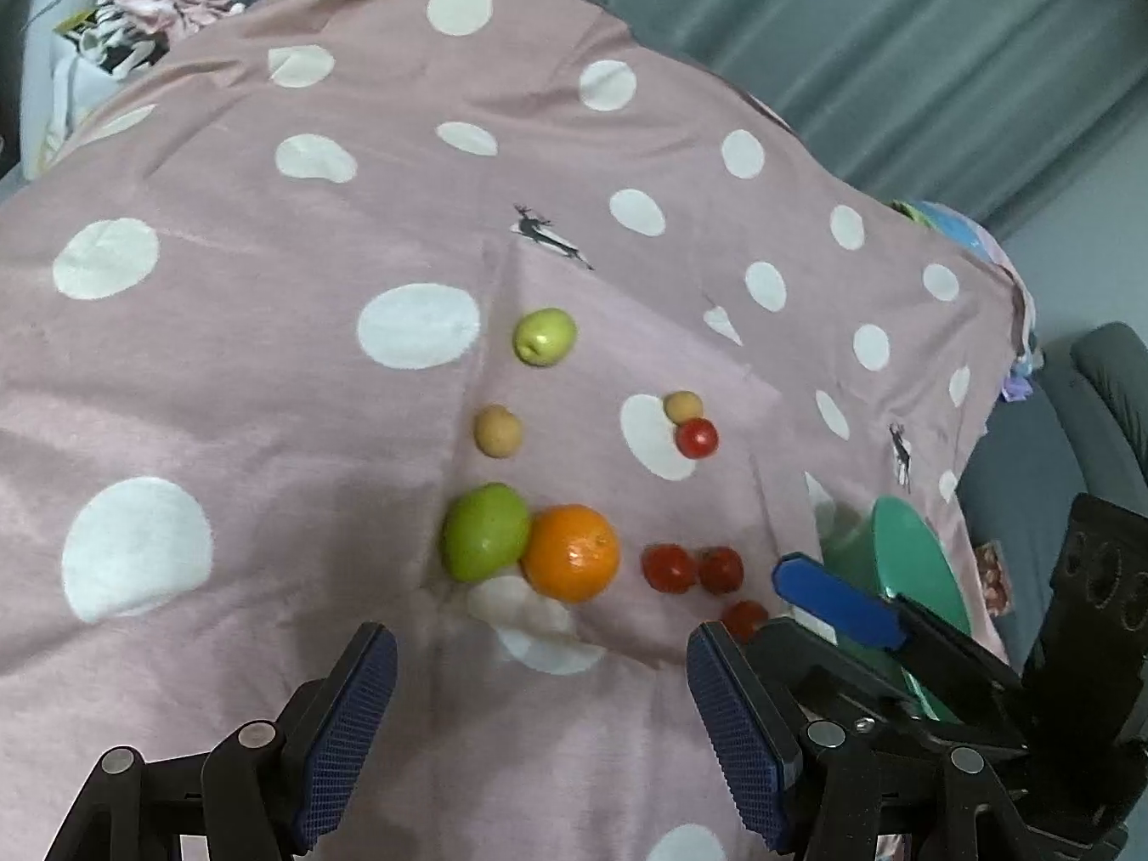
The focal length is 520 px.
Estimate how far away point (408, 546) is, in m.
0.204
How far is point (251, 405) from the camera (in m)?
0.212
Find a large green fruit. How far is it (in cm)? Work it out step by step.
Position in the image: (483, 543)
Endpoints: (465, 494), (501, 571)
Size in the image = √((501 - 465)² + (571 - 494)²) = 85 px
Real size ≈ 3.7 cm
Distance from the camera = focal length × real size / size in the image = 520 × 3.7 / 85 = 22.6 cm
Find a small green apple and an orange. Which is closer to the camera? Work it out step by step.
Small green apple: at (541, 336), depth ≈ 31.1 cm
Orange: at (571, 563), depth ≈ 23.3 cm
Depths: 23.3 < 31.1
Answer: orange
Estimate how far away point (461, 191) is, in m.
0.388
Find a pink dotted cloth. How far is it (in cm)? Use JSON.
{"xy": [228, 421], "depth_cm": 20.1}
